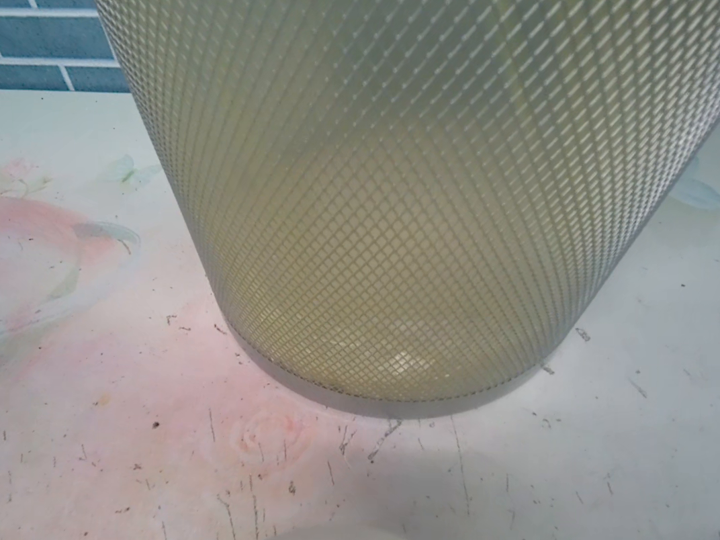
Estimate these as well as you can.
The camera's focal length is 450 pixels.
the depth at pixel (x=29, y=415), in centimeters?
20.8 cm, roughly.
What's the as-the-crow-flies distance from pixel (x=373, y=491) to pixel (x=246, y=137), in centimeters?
14.8 cm or so.
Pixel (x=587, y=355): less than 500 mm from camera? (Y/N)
Y
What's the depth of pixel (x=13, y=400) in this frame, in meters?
That's 0.213 m.
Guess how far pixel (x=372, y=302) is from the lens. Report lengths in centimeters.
Approximately 15.8 cm.
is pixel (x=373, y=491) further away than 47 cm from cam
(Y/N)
N
